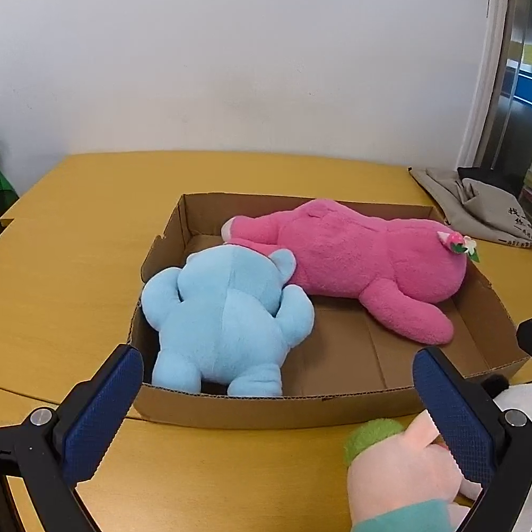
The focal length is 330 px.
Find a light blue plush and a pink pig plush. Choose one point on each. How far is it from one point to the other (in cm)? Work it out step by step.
Light blue plush: at (225, 316), depth ≈ 29.5 cm
Pink pig plush: at (405, 486), depth ≈ 18.7 cm
Gap across the image ≈ 18.8 cm
Depth gap = 29.5 − 18.7 = 10.8 cm
Total distance = √(gap across the image² + depth gap²) = √(18.8² + 10.8²) = 21.7 cm
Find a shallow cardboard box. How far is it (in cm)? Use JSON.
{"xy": [278, 409], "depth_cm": 25.7}
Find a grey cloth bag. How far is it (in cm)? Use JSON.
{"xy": [479, 205], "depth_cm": 67.9}
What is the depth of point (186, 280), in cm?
34.1
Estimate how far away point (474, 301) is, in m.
0.425
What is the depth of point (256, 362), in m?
0.281
